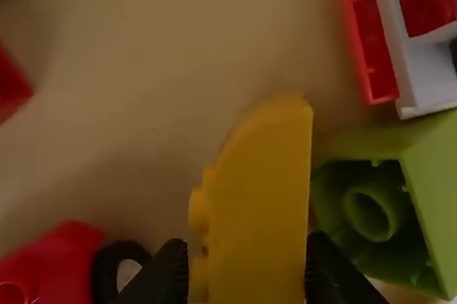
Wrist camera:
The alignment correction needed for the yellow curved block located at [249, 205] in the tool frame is 0.000 m to the right and 0.029 m up.
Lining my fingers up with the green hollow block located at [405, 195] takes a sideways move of 0.033 m to the right.
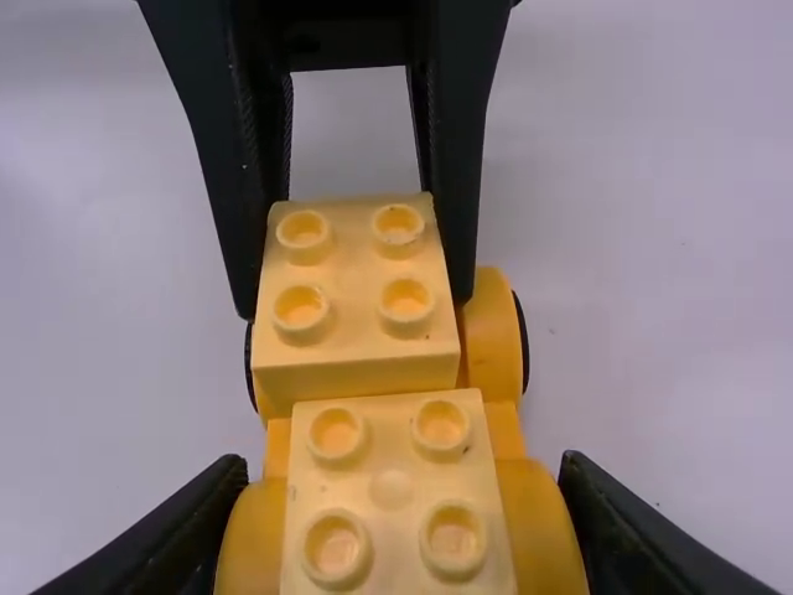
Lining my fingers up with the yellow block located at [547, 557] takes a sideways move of 0.021 m to the right.
